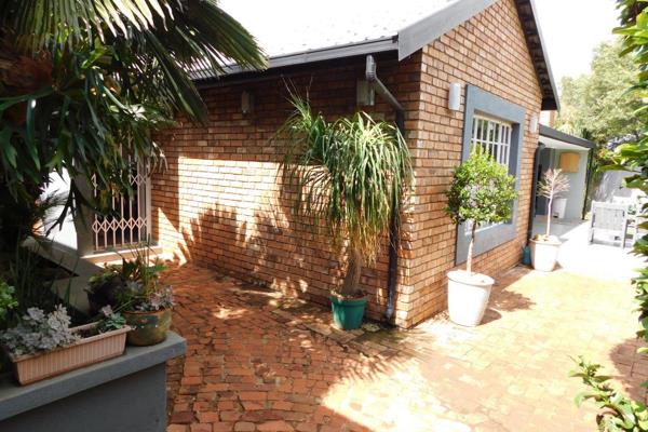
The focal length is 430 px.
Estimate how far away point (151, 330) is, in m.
2.50
